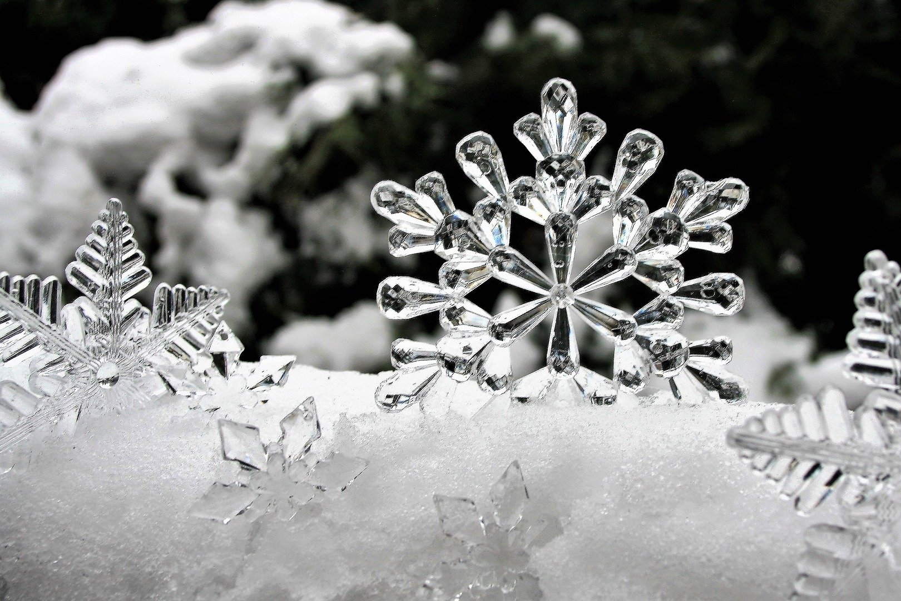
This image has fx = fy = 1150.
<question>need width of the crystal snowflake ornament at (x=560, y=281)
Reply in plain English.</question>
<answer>The span of the crystal snowflake ornament at (x=560, y=281) from edge to edge is 9.5 cm.</answer>
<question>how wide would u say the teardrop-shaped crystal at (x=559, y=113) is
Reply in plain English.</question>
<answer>To grasp the teardrop-shaped crystal at (x=559, y=113), the gripper must open about 1.0 cm.</answer>
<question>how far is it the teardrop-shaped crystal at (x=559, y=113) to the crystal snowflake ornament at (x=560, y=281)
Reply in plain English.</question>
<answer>distance from the teardrop-shaped crystal at (x=559, y=113) to the crystal snowflake ornament at (x=560, y=281) is roughly 4.5 cm</answer>
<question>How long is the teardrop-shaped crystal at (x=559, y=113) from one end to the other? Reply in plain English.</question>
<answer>Taking its longest dimension, the teardrop-shaped crystal at (x=559, y=113) measures about 2.0 cm.</answer>
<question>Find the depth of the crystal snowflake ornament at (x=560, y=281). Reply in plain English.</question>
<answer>Along the camera's viewing axis, the crystal snowflake ornament at (x=560, y=281) is 30.9 cm out.</answer>
